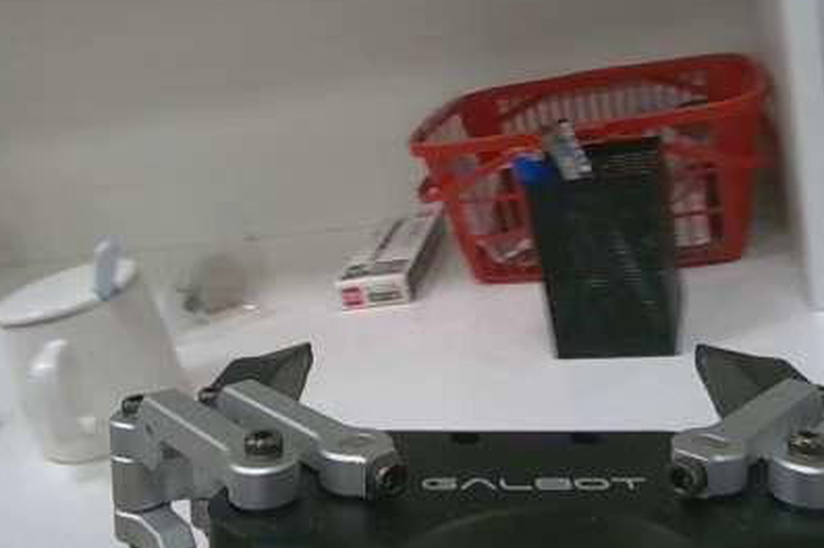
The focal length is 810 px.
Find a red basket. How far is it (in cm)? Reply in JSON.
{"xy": [708, 192], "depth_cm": 52.2}
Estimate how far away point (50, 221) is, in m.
0.869
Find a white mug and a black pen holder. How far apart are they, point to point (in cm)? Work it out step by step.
White mug: at (92, 366), depth ≈ 45.0 cm
Black pen holder: at (611, 272), depth ≈ 44.0 cm
Difference in the image plane ≈ 29.2 cm
Depth difference = 45.0 - 44.0 = 1.0 cm
Straight-line distance = √(difference in the image plane² + depth difference²) = √(29.2² + 1.0²) = 29.2 cm
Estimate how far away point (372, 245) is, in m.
0.651
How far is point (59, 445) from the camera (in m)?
0.459
